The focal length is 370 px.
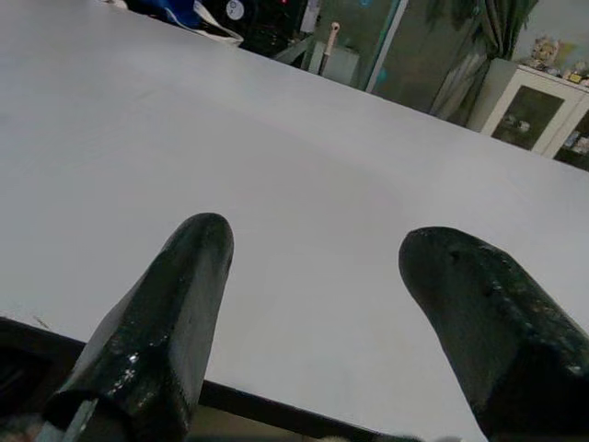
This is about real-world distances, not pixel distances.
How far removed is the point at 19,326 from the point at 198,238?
0.331 feet

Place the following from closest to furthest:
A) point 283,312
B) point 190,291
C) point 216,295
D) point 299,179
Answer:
point 190,291 < point 216,295 < point 283,312 < point 299,179

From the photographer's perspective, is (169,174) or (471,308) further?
(169,174)

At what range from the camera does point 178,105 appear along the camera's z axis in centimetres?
37.5

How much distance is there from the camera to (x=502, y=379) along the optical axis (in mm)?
66

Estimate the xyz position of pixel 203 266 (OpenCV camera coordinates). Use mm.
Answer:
(-19, 10, 78)

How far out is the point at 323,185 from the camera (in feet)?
1.037

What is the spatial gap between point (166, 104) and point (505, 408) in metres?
0.374

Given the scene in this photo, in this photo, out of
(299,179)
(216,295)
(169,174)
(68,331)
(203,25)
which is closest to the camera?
(216,295)

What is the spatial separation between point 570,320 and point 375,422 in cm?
10.5

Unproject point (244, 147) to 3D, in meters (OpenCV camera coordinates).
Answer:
(-0.044, -0.063, 0.333)

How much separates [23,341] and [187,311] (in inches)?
4.20

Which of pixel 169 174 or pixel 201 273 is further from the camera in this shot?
pixel 169 174

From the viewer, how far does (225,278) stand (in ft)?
0.336

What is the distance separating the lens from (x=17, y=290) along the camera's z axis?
0.487 feet

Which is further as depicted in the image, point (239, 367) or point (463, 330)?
point (239, 367)

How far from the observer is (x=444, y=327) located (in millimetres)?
87

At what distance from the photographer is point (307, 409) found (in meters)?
0.143

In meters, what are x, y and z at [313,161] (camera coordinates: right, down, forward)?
(0.018, -0.054, 0.355)

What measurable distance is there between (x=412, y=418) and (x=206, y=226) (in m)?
0.122

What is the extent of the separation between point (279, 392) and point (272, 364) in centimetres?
1.2

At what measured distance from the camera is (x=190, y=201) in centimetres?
23.5

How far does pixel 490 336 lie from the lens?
6.8 centimetres
